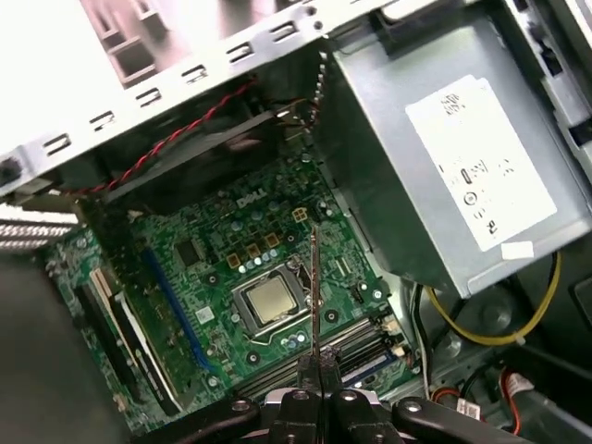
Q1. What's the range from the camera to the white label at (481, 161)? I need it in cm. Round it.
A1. 18 centimetres.

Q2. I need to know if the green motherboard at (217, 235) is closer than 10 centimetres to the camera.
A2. No.

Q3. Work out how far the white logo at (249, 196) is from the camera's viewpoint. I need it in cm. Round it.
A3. 32 centimetres.

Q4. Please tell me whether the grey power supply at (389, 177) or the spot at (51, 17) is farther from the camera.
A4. The spot at (51, 17).

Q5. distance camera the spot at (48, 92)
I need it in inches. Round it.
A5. 13 inches.

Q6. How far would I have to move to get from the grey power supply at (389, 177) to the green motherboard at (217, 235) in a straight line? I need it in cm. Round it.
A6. 17 centimetres.

